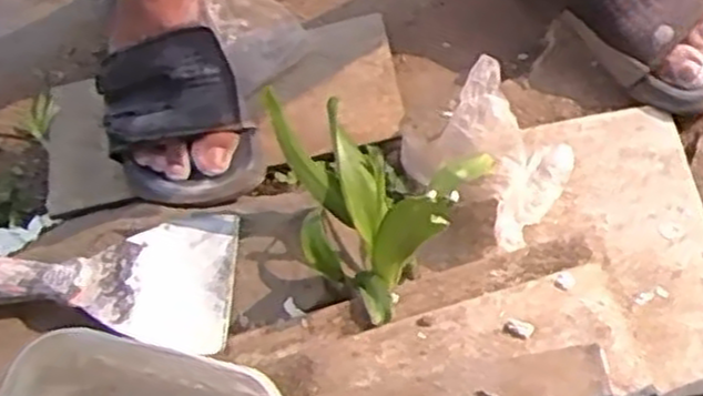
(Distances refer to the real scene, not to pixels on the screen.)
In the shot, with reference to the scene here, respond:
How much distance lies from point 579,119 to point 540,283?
0.184 m

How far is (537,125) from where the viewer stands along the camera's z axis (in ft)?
2.242

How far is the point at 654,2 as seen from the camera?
0.653m

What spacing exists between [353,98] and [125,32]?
190 millimetres

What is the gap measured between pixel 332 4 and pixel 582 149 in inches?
11.28

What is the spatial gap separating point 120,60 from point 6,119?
0.148 metres

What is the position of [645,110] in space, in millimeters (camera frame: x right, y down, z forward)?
(228, -68, 658)

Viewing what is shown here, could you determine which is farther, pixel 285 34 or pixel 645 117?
pixel 285 34

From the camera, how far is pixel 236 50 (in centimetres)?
75.4

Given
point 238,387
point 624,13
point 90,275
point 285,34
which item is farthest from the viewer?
point 285,34

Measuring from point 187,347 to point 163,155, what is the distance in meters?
0.180

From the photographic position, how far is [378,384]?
505mm

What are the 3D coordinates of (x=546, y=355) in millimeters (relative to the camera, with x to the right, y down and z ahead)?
(112, 91, 498)

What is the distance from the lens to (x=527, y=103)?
69.9 centimetres

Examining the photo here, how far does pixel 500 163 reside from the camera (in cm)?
63.0

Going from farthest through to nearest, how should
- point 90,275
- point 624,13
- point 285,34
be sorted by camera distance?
point 285,34, point 624,13, point 90,275

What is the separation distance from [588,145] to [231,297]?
289 mm

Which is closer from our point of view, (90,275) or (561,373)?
(561,373)

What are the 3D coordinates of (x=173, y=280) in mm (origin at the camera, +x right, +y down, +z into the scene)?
(-117, 54, 584)

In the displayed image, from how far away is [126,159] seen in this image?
69.9 centimetres

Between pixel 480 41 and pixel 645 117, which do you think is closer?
pixel 645 117

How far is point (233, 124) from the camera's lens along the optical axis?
0.690 m

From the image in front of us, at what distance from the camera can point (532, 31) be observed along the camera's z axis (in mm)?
746
